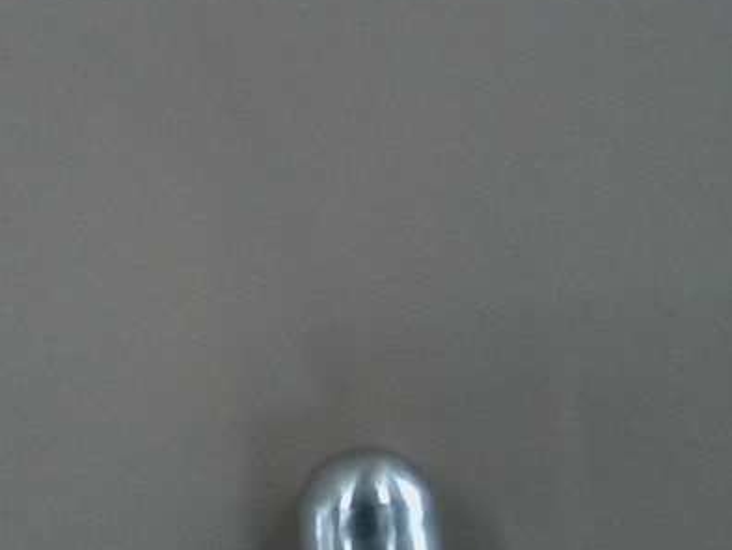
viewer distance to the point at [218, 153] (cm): 16.7
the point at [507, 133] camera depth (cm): 17.1
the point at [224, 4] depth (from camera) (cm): 16.9
